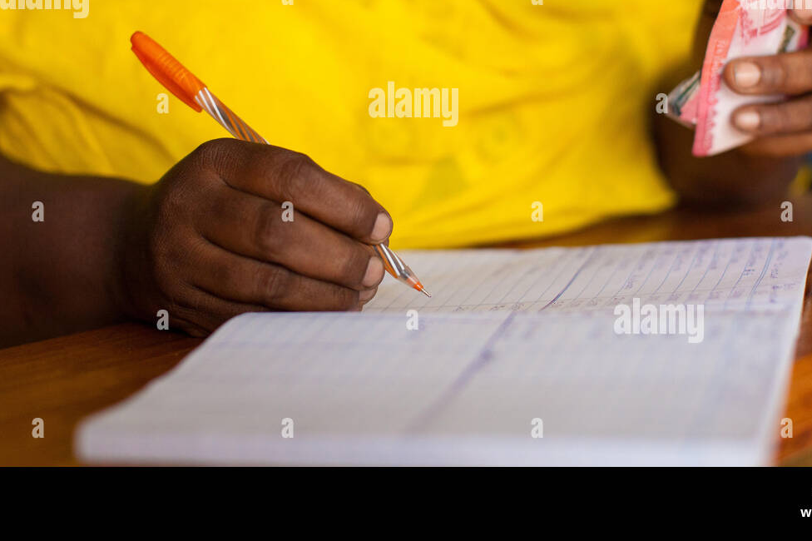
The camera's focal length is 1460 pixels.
How much is the distance from the orange ballpoint pen located at <232, 123> to the open notebook located at <498, 367>? In centimetres, please. Answer in a sentence. Answer: The segment joining the orange ballpoint pen located at <232, 123> and the open notebook located at <498, 367> has a length of 14.3 cm.
Who is nearer to the camera, the open notebook or the orange ballpoint pen? Answer in a sentence. Answer: Of the orange ballpoint pen and the open notebook, the one nearer the lens is the open notebook.
